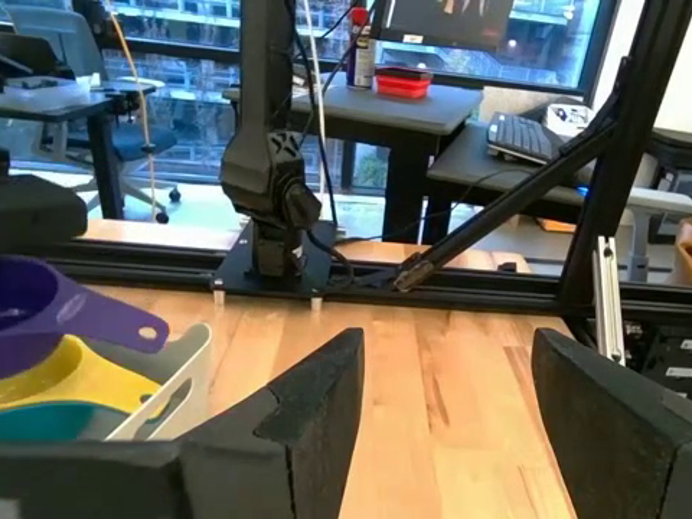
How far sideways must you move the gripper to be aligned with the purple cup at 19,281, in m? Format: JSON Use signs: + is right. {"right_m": -0.249}
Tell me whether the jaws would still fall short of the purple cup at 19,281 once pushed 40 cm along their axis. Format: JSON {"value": false}
